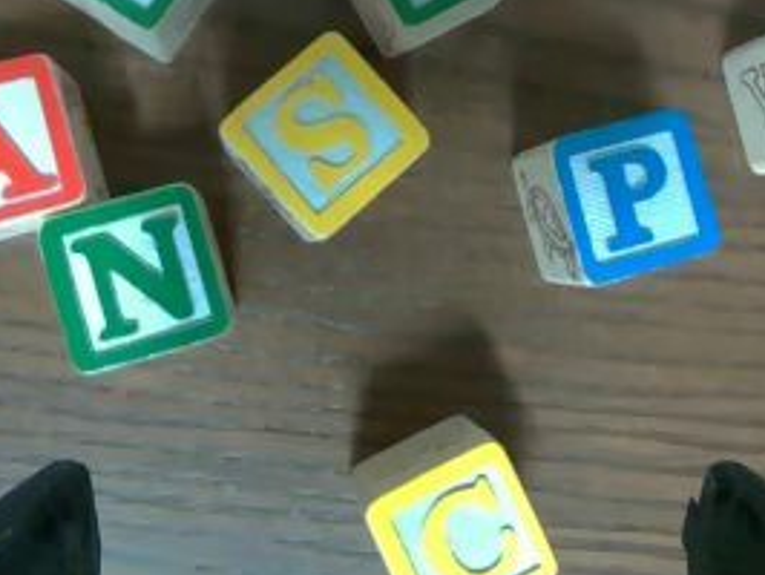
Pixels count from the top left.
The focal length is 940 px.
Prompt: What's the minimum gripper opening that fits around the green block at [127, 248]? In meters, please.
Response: Around 0.031 meters, I'd say.

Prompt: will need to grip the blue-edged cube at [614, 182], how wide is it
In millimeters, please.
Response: About 38 millimeters across.

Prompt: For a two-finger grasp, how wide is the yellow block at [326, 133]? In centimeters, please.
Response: Something like 3.1 centimeters.

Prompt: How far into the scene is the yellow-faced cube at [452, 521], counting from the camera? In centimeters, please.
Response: Approximately 17.8 centimeters.

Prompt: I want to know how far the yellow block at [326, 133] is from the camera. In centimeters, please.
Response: Looks like 18.0 centimeters.

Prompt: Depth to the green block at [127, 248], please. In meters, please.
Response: Maybe 0.173 meters.

